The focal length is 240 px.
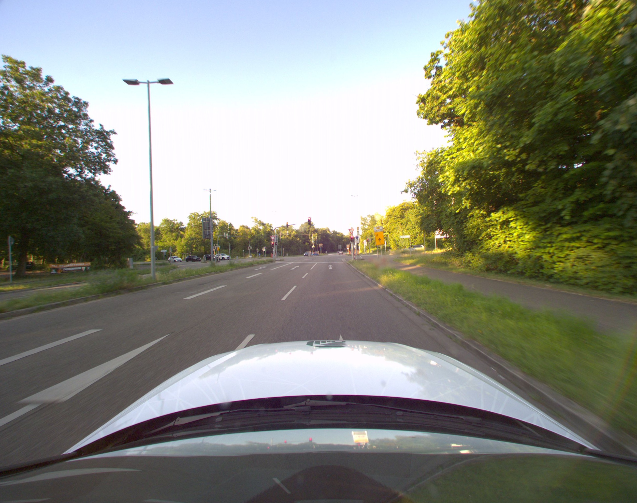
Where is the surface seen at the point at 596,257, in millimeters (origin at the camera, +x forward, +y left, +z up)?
(6729, -7731, -216)

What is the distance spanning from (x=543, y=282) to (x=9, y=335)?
1377cm

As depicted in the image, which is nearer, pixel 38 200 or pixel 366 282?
pixel 366 282

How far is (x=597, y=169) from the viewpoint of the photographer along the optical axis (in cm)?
639

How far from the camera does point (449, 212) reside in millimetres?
14119

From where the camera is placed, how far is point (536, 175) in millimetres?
9437

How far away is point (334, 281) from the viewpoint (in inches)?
454

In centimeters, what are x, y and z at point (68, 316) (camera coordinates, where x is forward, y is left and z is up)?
(600, 640, -165)

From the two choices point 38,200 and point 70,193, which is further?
point 70,193

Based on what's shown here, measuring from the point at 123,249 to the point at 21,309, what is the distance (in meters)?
27.6

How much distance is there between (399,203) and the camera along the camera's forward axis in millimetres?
77050

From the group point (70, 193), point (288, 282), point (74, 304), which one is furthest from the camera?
point (70, 193)

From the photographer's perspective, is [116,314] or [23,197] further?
[23,197]

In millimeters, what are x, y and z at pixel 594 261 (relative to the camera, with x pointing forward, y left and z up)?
(6675, -7593, -308)

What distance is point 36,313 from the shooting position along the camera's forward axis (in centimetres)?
640

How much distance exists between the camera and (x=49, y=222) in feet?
67.6

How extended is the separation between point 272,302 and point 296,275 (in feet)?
24.7

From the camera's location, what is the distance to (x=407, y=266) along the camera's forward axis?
17261mm

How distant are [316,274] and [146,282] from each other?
342 inches

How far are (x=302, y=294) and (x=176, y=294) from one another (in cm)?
471

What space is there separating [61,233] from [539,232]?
3077cm

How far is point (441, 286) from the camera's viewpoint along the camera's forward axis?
717 centimetres

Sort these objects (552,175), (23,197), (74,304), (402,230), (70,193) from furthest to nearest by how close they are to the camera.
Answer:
(402,230), (70,193), (23,197), (552,175), (74,304)
